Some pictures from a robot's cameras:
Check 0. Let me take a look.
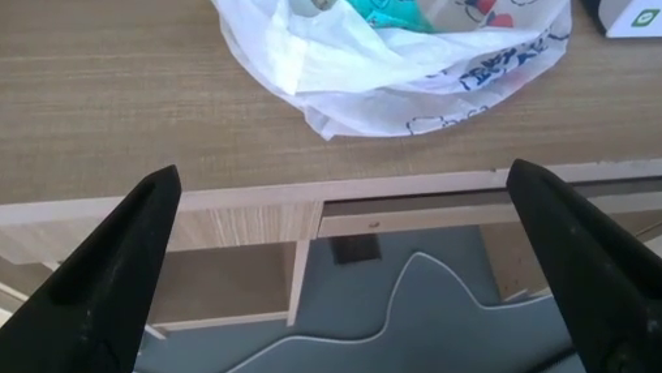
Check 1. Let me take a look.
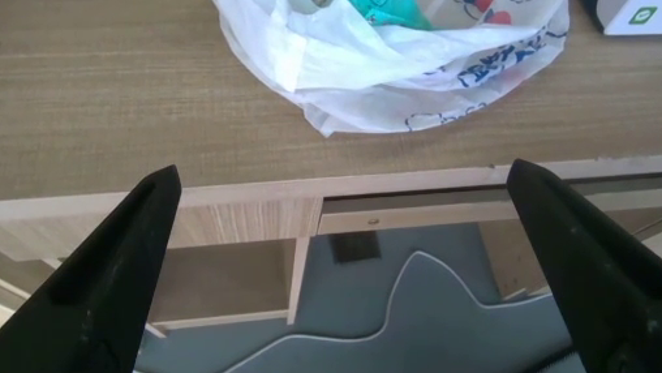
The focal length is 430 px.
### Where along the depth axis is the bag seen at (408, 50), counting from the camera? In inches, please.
10.8 in

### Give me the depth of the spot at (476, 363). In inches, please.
36.6 in

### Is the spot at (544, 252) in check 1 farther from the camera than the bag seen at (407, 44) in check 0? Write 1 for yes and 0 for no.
0

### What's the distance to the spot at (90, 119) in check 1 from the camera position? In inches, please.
11.6 in

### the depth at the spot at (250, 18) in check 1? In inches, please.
11.3 in

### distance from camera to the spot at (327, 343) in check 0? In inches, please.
35.4 in

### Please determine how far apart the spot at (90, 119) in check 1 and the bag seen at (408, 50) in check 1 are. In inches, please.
8.9 in

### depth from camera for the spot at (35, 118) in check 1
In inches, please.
11.3 in

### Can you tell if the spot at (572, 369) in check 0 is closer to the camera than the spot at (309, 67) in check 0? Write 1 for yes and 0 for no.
0

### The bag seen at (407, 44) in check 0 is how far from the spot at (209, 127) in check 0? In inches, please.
5.8 in

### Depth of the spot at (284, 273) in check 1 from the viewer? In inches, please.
31.6 in

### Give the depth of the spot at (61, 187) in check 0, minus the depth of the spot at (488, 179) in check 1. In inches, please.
-2.6 in

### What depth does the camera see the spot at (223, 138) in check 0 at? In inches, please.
11.8 in

